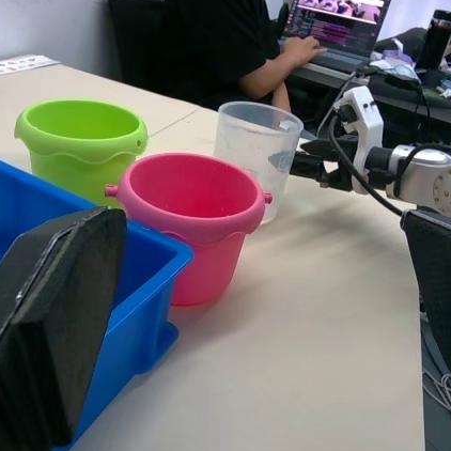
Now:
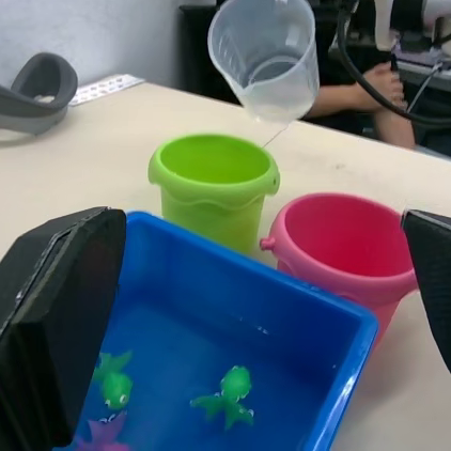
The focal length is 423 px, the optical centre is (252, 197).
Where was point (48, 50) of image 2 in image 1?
out of view
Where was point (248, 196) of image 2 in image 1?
[108, 152]
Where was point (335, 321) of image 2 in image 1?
[157, 255]
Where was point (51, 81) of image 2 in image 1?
out of view
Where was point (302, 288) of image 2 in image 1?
[132, 225]
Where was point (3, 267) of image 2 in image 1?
on the gripper
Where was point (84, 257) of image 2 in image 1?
on the gripper
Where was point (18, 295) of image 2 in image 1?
on the gripper
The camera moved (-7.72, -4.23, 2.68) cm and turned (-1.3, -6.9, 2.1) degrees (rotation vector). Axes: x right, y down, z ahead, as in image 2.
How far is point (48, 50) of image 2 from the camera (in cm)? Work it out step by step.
Same point in image 1: out of view, so can't triangulate
Depth ≈ 70.3 cm
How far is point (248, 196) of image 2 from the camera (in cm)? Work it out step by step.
Same point in image 1: (108, 152)
Lens distortion: small
Without the rotation = (108, 152) rotated by (1.3, 6.9, -2.1) degrees = (161, 148)
Shift in x = 161 - 248 = -87 px
Pixels from centre = 161 - 252 = -91 px
Depth = (focal length × move right - pixels from centre × move ahead) / shift = (423 × (-7.72) - (-91) × 2.68) / (-87) = (-3265.56 - (-243.88)) / (-87) = -3021.68 / (-87) = 34.7 cm
